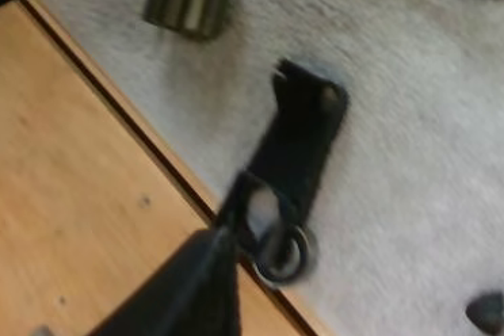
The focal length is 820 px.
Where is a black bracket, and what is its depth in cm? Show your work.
Location: (287, 164)
Edge pixels: (254, 266), (328, 80)
Size in pixels = √((328 − 254)² + (266 − 80)²) = 200 px
Real size ≈ 9.5 cm
Distance from the camera = focal length × real size ÷ size in pixels = 820 × 9.5 ÷ 200 = 39.0 cm
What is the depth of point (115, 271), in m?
0.431
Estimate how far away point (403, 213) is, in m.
0.391
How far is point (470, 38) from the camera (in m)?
0.397
